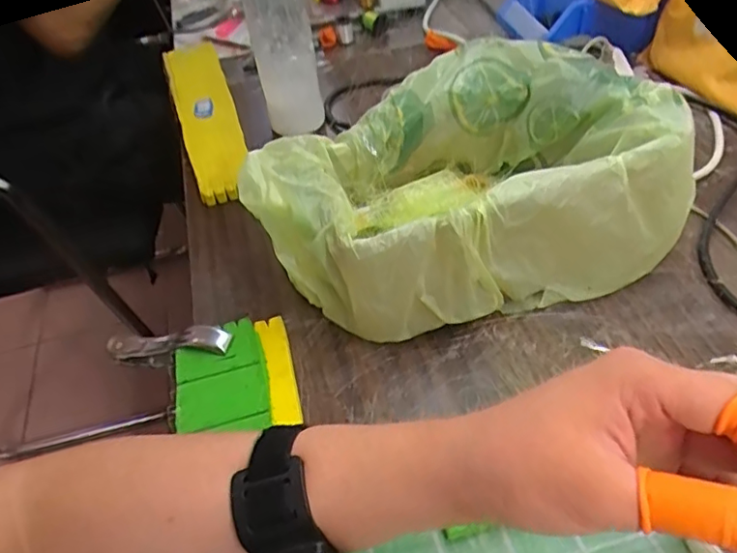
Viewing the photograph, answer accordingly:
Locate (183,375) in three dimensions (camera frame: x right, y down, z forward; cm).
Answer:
(-13.2, 7.1, 41.2)

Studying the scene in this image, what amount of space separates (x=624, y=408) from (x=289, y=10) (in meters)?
0.563

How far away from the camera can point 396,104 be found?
1.584 ft

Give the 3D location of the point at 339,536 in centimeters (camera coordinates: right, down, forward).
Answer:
(-1.4, 12.1, 27.0)

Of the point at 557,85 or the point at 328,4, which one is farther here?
the point at 328,4

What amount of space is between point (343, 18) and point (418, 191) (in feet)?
1.650

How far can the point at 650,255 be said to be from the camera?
440 millimetres

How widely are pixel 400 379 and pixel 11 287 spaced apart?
0.936 metres

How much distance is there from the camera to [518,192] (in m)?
0.396

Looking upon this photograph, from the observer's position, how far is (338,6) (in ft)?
2.980

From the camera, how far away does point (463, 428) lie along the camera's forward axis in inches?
10.02

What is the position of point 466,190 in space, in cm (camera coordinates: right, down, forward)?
(8.1, -7.1, 47.7)

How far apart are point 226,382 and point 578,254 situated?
269 millimetres

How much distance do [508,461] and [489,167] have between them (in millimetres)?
340

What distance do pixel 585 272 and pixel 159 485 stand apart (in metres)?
0.323

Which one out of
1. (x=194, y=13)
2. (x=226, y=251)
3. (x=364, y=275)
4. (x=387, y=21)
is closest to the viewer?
(x=364, y=275)

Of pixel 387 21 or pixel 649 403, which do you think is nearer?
pixel 649 403

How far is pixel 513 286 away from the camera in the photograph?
1.420 feet

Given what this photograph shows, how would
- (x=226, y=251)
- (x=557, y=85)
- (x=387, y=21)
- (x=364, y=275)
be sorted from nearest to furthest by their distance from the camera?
1. (x=364, y=275)
2. (x=557, y=85)
3. (x=226, y=251)
4. (x=387, y=21)

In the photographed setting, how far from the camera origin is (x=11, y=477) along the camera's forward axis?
0.966 feet

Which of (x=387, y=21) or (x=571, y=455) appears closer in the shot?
(x=571, y=455)

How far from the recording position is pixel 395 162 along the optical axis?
0.482 metres

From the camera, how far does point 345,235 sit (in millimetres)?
387
